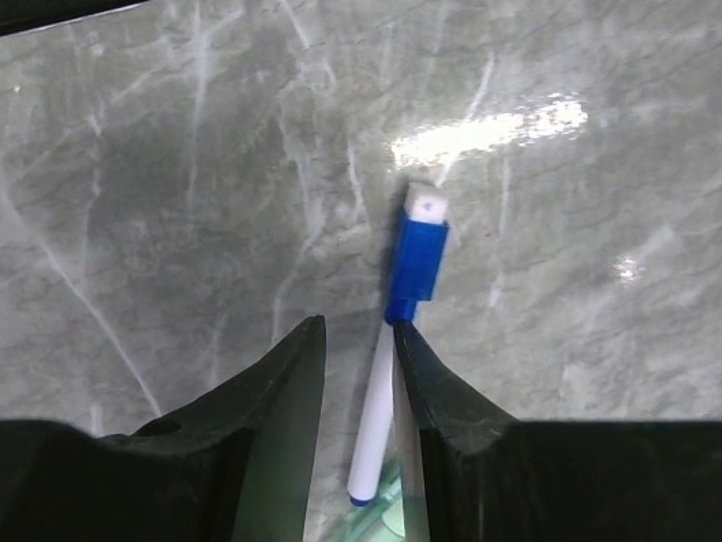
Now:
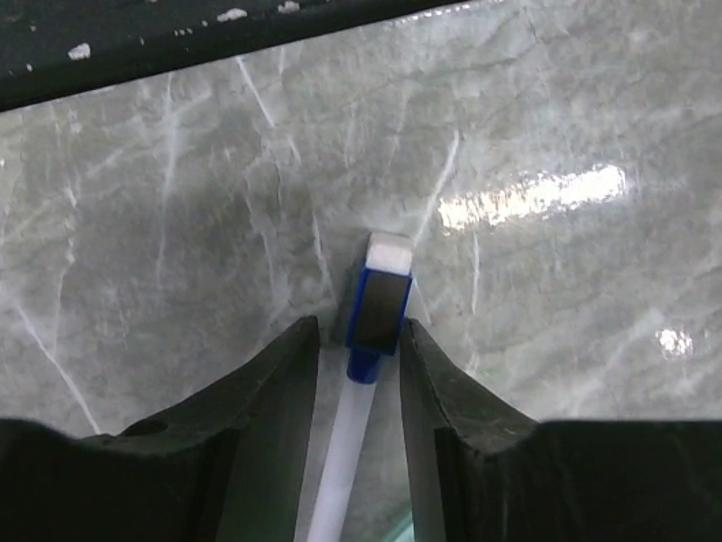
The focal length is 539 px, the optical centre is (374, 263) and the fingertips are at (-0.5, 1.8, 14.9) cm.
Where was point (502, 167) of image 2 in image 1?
[534, 89]
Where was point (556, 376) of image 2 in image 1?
[574, 292]
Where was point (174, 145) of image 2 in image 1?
[204, 68]
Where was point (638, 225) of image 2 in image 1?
[657, 146]
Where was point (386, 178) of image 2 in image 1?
[422, 101]
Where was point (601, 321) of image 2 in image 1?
[617, 238]
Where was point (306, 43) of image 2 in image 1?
out of view
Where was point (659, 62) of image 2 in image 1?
out of view
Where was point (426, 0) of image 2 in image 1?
out of view
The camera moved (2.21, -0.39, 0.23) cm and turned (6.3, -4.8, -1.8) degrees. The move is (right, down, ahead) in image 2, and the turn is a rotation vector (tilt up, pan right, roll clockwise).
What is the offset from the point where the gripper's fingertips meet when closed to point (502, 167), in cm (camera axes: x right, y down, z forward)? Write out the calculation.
Match in image 1: (534, 89)
Lens distortion: small
Without the rotation = (534, 89) rotated by (-6.3, 4.8, 1.8) degrees = (584, 154)
Disparity in x = 584 − 502 = 82 px
Pixels from centre = 584 − 374 = 210 px
Depth = (focal length × move right − pixels from centre × move ahead) ÷ disparity = (539 × 2.21 − 210 × 0.23) ÷ 82 = (1191.19 − 48.3) ÷ 82 = 1142.89 ÷ 82 = 13.9 cm
Right of the camera = (x − centre x) × depth ÷ focal length = (502 − 374) × 13.9 ÷ 539 = 3.3 cm
Down from the camera = (y − centre y) × depth ÷ focal length = (167 − 263) × 13.9 ÷ 539 = -2.5 cm
Offset = (right, down, depth) − fingertips = (3.3, -2.5, 13.9) − (-0.5, 1.8, 14.9) = (3.8, -4.3, -1.0) cm
Is that point where the fingertips would close? no
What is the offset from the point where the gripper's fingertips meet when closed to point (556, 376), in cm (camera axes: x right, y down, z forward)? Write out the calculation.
Match in image 1: (574, 292)
Lens distortion: small
Without the rotation = (574, 292) rotated by (-6.3, 4.8, 1.8) degrees = (628, 362)
Disparity in x = 628 − 556 = 72 px
Pixels from centre = 628 − 374 = 254 px
Depth = (focal length × move right − pixels from centre × move ahead) ÷ disparity = (539 × 2.21 − 254 × 0.23) ÷ 72 = (1191.19 − 58.42) ÷ 72 = 1132.77 ÷ 72 = 15.7 cm
Right of the camera = (x − centre x) × depth ÷ focal length = (556 − 374) × 15.7 ÷ 539 = 5.3 cm
Down from the camera = (y − centre y) × depth ÷ focal length = (376 − 263) × 15.7 ÷ 539 = 3.3 cm
Offset = (right, down, depth) − fingertips = (5.3, 3.3, 15.7) − (-0.5, 1.8, 14.9) = (5.8, 1.5, 0.8) cm
Is that point where the fingertips would close? no
